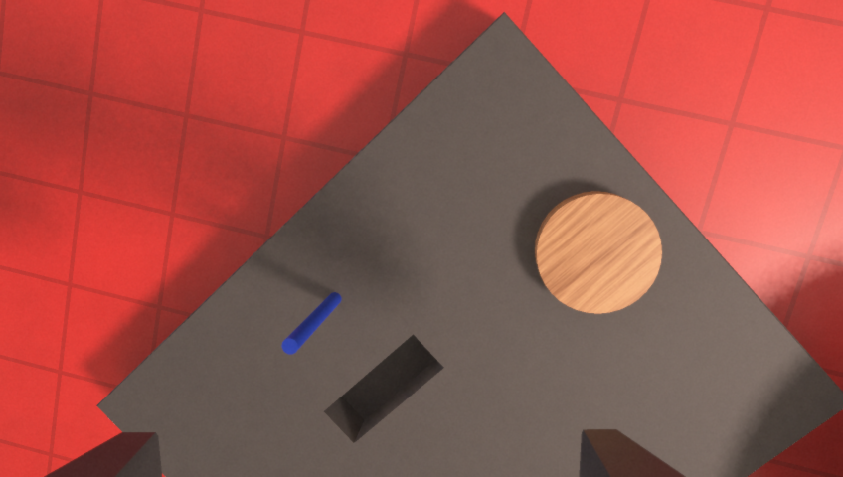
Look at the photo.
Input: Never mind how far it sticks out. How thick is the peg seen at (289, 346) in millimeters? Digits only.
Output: 4
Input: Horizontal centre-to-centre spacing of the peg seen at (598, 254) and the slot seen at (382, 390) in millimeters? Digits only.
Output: 81
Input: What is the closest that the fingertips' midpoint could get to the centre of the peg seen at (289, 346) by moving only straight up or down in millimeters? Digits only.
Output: 30
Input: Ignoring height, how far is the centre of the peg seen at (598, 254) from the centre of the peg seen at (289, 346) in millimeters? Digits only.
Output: 82
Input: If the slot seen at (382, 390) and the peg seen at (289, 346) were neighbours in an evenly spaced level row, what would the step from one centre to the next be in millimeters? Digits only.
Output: 34
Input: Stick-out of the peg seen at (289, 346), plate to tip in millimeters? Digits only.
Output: 45
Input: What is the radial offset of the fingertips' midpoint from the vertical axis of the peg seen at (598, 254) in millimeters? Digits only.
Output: 66
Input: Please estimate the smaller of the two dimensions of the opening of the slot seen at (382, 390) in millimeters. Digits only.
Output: 15
